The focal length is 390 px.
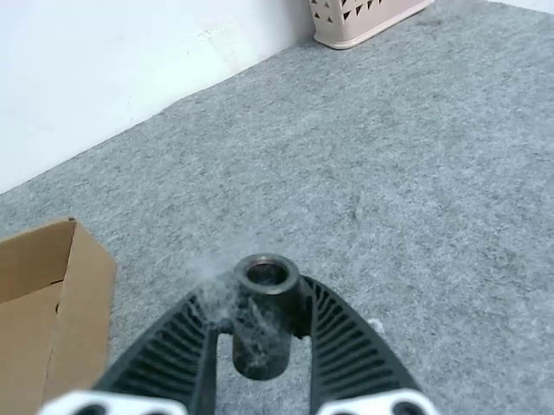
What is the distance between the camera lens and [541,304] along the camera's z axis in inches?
7.81

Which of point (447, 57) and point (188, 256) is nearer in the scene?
point (188, 256)

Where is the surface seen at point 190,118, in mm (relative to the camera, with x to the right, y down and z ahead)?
(-103, -95, 415)

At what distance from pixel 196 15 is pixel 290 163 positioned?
0.21 meters

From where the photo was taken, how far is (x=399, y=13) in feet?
1.45

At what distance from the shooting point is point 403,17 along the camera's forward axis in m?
0.45

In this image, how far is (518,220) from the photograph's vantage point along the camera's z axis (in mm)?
235

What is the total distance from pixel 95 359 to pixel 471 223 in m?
0.24

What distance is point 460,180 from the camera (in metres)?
0.27

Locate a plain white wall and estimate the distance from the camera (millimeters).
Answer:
[104,69], 390 millimeters

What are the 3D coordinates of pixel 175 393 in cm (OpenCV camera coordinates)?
(-2.3, 3.9, 8.1)

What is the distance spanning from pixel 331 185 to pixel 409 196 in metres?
0.06

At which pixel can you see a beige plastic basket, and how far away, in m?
(363, 18), 0.422 m

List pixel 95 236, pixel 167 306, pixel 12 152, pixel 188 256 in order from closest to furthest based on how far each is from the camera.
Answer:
pixel 167 306
pixel 188 256
pixel 95 236
pixel 12 152

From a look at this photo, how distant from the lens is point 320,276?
0.791 feet

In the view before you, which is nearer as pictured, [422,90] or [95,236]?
[95,236]

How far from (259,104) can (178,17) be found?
0.392 ft

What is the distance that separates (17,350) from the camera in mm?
257

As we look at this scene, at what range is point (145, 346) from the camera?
0.289 feet
